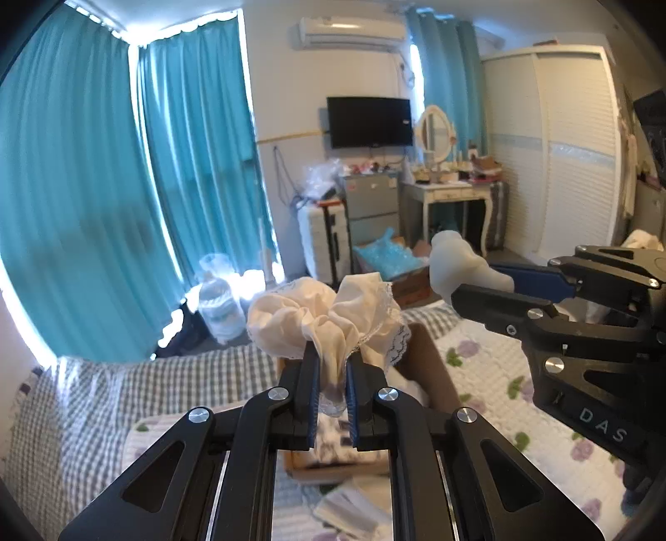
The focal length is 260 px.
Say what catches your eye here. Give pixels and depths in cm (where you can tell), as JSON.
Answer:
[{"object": "open cardboard box", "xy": [433, 371], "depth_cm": 32.6}, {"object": "grey checked sheet", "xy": [104, 391]}, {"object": "cream lace-trimmed cloth", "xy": [321, 316]}]

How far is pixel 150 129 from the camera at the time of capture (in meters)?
1.368

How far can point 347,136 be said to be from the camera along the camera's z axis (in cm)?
172.3

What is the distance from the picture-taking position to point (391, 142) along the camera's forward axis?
182.2cm

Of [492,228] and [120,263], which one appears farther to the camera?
[492,228]

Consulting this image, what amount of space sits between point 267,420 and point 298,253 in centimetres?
210.0

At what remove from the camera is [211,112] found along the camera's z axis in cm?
149.7

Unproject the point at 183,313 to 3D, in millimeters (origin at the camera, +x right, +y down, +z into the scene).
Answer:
(-1088, 246, 1680)

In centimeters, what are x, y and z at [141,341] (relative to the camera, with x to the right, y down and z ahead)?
(-112.7, 36.4, 120.2)

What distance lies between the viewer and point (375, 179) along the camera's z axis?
1.639m

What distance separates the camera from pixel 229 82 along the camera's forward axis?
56.48 inches

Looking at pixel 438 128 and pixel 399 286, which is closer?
pixel 399 286

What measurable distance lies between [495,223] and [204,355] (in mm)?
2406

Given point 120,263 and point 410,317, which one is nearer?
point 410,317

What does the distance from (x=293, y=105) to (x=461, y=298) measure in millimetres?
2009

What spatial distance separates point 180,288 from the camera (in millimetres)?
1883

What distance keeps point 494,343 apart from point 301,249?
1.850m

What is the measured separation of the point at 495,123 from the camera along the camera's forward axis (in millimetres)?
1764
